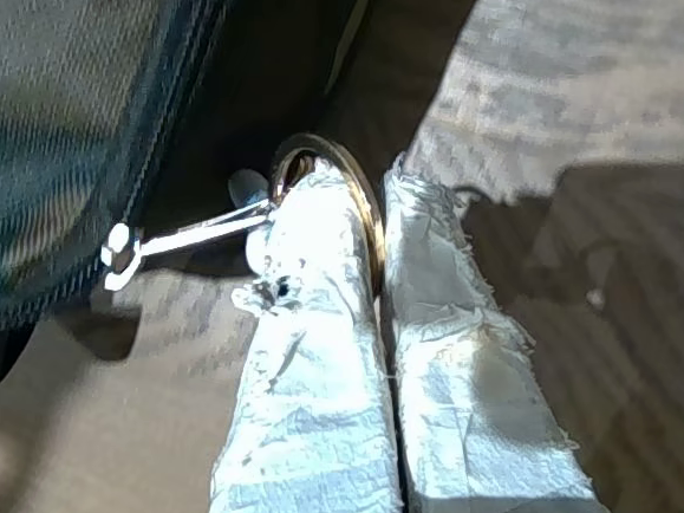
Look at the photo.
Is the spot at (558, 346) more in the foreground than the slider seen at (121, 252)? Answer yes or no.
No
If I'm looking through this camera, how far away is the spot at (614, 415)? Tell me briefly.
Approximately 0.29 m.
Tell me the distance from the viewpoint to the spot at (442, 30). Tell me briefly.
Approximately 0.29 m.
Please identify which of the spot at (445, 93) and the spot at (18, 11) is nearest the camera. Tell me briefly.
Looks like the spot at (18, 11).
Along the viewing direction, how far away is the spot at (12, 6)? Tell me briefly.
Somewhere near 0.13 m.
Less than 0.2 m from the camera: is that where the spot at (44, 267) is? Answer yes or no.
Yes
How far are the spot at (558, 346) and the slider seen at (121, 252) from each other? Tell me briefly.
About 0.20 m apart.
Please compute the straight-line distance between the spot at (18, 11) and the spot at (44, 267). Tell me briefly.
roughly 0.05 m
